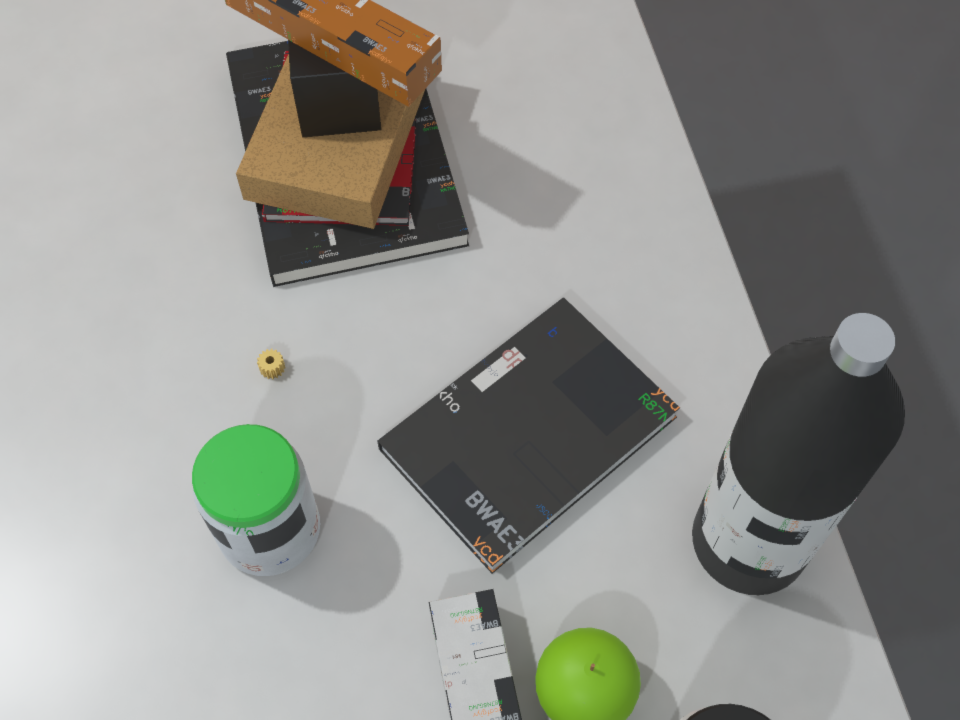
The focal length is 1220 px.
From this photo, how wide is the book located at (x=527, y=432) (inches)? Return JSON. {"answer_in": 5.3}
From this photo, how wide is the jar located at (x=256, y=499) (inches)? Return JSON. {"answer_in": 2.9}
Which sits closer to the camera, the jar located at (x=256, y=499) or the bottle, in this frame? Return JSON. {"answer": "bottle"}
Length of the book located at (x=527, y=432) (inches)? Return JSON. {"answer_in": 7.8}
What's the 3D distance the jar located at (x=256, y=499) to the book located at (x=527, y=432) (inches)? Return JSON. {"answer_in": 9.0}
